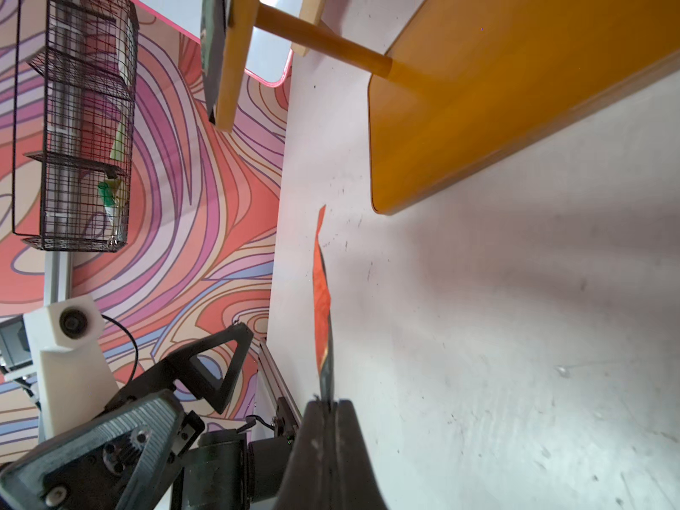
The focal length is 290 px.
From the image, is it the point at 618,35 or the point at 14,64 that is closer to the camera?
the point at 618,35

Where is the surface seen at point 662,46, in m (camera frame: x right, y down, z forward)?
(0.111, -0.067, 0.100)

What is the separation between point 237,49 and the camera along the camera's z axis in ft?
0.48

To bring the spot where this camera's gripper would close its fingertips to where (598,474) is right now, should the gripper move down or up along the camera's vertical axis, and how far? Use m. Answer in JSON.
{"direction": "down", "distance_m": 0.030}

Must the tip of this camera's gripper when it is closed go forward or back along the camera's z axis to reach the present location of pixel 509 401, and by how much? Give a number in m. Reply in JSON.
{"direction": "forward", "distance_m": 0.051}

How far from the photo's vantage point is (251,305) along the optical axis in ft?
2.16

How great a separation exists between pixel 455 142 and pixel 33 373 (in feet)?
1.03

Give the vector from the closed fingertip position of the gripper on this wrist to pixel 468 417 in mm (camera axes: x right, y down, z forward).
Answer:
(75, 37, 71)

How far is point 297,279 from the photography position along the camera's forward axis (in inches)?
18.12

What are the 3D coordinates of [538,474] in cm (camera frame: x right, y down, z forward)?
(9.1, 9.4, 13.3)

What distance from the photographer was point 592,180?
4.81 inches

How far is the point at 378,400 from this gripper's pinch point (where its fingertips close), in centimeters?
16.5

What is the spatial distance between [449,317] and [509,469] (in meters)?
0.08

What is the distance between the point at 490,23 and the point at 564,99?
69 millimetres

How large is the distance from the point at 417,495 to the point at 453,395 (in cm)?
7.8

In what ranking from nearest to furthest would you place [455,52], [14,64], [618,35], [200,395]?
[618,35]
[455,52]
[200,395]
[14,64]

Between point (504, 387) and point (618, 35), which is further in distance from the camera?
point (504, 387)

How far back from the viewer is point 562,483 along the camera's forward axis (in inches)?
4.90

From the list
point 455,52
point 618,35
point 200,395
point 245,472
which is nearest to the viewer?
point 618,35

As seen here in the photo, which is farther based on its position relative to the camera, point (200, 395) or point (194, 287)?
point (194, 287)

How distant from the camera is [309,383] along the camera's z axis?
38.7 cm

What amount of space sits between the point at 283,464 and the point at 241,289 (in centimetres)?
36.4

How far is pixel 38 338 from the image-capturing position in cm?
18.4

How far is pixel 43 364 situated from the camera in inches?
7.17

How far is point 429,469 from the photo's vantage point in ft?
0.62

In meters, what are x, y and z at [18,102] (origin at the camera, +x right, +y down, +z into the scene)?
(-0.530, -0.235, 0.461)

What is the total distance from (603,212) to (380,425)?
205 millimetres
